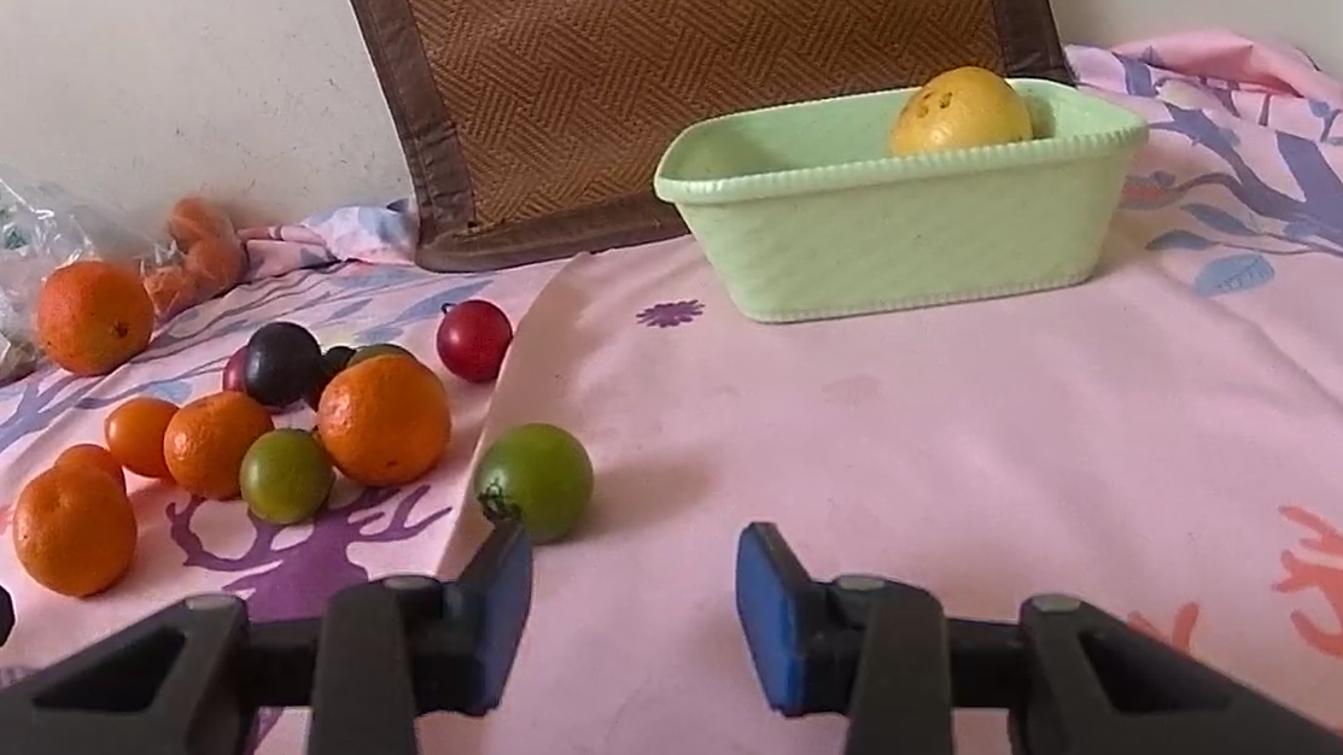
the large orange near column 383, row 409 range from camera (inches) = 10
lens-to-yellow fruit near column 965, row 110 distance (inches) = 14
real distance the yellow fruit near column 965, row 110 to the large orange near column 383, row 409 (inches) = 10
